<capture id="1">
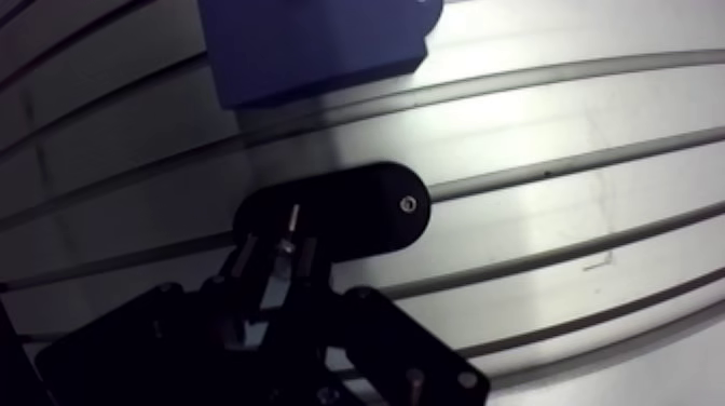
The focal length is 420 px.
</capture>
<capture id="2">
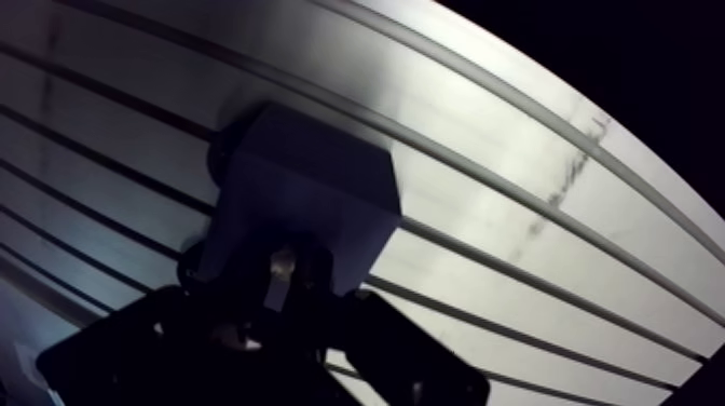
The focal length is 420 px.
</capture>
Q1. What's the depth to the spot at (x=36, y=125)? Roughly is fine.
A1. ~236 millimeters

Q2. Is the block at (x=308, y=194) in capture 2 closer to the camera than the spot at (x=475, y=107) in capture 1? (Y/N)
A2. Y

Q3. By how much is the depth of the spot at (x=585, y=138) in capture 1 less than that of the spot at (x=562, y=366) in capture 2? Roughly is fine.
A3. 124 millimeters

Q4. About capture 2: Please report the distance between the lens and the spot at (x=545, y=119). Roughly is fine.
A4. ~222 millimeters

